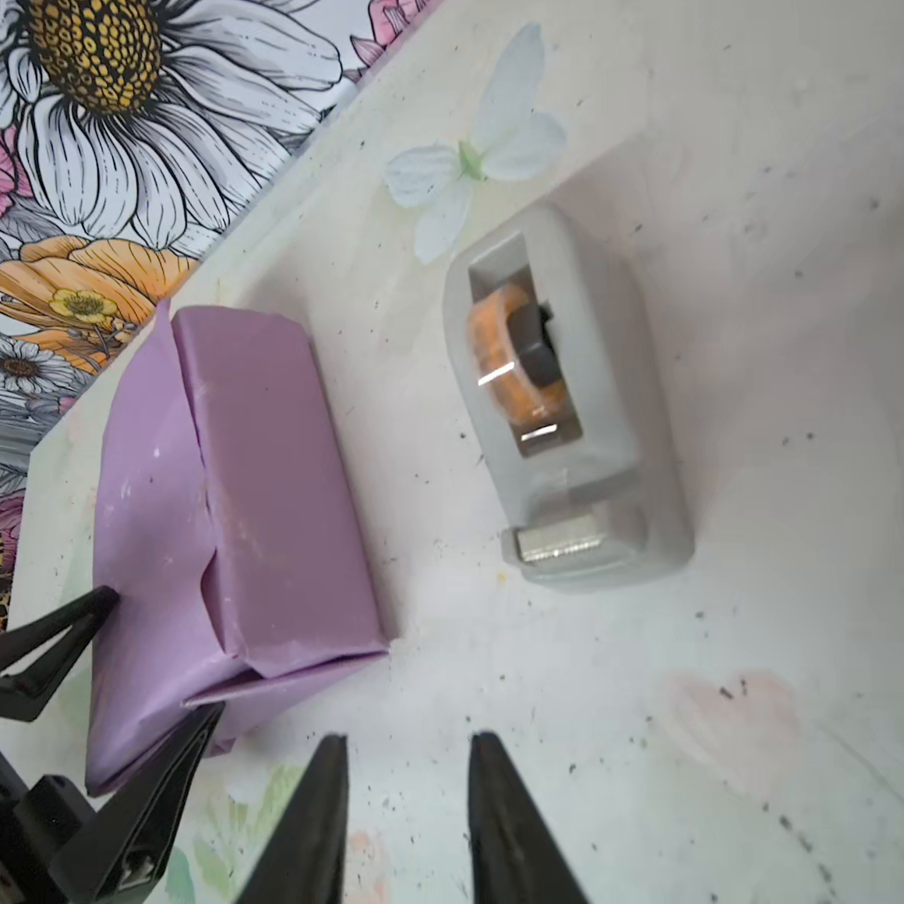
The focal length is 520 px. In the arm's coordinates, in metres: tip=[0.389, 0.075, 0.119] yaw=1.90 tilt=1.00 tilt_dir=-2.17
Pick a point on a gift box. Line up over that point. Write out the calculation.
Gift box: pixel (226, 522)
Where the gripper would land: (627, 698)
Offset right in the picture ≈ -0.125 m
Offset up in the picture ≈ 0.060 m
Picture right, in the arm's axes = (cos(yaw), sin(yaw)) = (cos(1.90), sin(1.90)) = (-0.323, 0.946)
Picture up, in the arm's axes = (-sin(yaw), cos(yaw)) = (-0.946, -0.323)
Move = offset right · picture right + offset up · picture up = -0.125 · (-0.323, 0.946) + 0.060 · (-0.946, -0.323) = (-0.016, -0.138) m
New position = tip + move = (0.389, 0.075) + (-0.016, -0.138) = (0.373, -0.063) m
Distance to move = √((-0.016)² + (-0.138)²) = 0.139 m
Lined up already (within 0.02 m)? 0.139 ≥ 0.02, so no
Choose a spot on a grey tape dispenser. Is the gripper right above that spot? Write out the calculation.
Grey tape dispenser: pixel (542, 308)
Where the gripper would land: (627, 698)
Offset right in the picture ≈ 0.005 m, after correcting for the viewing angle (in raw pixels, the point is left of the landing spot)
Offset up in the picture ≈ 0.111 m
Picture right, in the arm's axes = (cos(yaw), sin(yaw)) = (cos(1.90), sin(1.90)) = (-0.323, 0.946)
Picture up, in the arm's axes = (-sin(yaw), cos(yaw)) = (-0.946, -0.323)
Move = offset right · picture right + offset up · picture up = 0.005 · (-0.323, 0.946) + 0.111 · (-0.946, -0.323) = (-0.107, -0.031) m
New position = tip + move = (0.389, 0.075) + (-0.107, -0.031) = (0.282, 0.044) m
Distance to move = √((-0.107)² + (-0.031)²) = 0.111 m
Lined up (within 0.02 m)? 0.111 ≥ 0.02, so no
